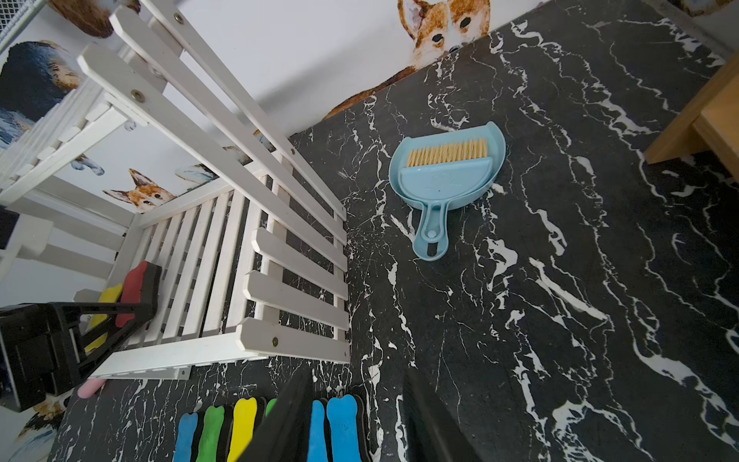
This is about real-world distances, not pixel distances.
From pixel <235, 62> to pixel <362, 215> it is 0.36 m.
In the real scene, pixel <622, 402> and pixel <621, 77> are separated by 0.33 m, point to point.
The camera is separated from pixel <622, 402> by 0.20 m.
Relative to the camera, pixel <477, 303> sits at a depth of 0.28 m.
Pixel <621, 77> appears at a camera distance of 0.31 m.
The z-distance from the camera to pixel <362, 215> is 0.39 m.
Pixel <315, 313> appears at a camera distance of 0.26 m.
